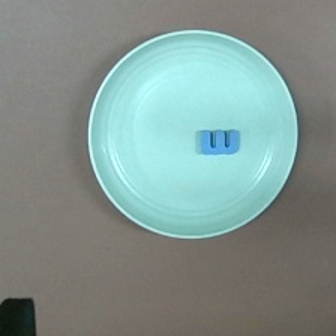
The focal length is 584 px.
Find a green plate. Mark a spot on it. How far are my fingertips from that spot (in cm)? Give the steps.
Where the fingertips would meet: pixel (208, 332), depth ≈ 16.4 cm
Green plate: pixel (192, 134), depth ≈ 57.1 cm
Forward = object depth − fingertip depth = 57.1 − 16.4 = 40.7 cm
Right of the fingertips ≈ -4.0 cm
Down from the fingertips ≈ -4.1 cm
Total distance = √(forward² + right² + down²) = √(40.7² + (-4.0)² + (-4.1)²) = 41.1 cm
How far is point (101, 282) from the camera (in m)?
0.572
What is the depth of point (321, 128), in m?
0.602
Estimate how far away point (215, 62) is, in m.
0.566
